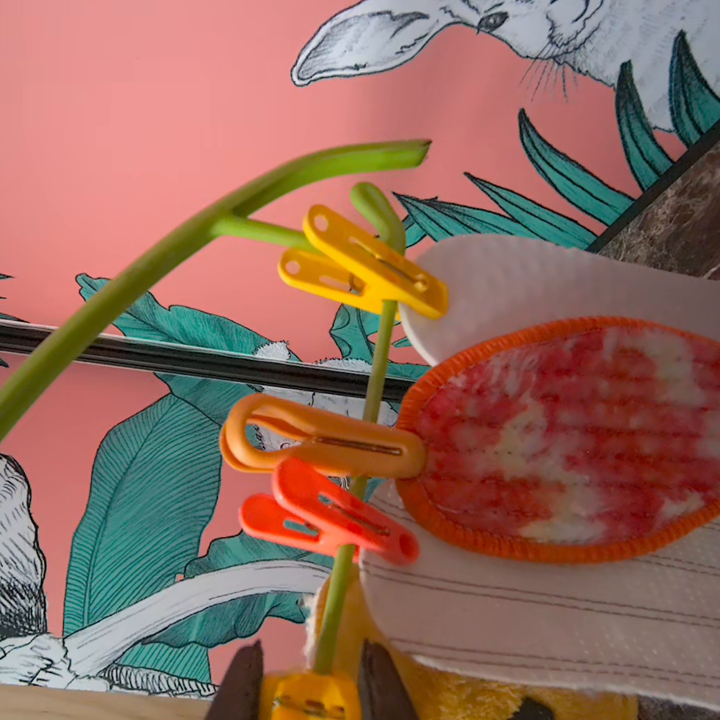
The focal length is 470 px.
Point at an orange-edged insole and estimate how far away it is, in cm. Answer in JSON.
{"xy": [599, 431], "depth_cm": 15.5}
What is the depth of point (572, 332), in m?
0.159
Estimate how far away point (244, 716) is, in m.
0.072
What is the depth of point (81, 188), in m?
0.473
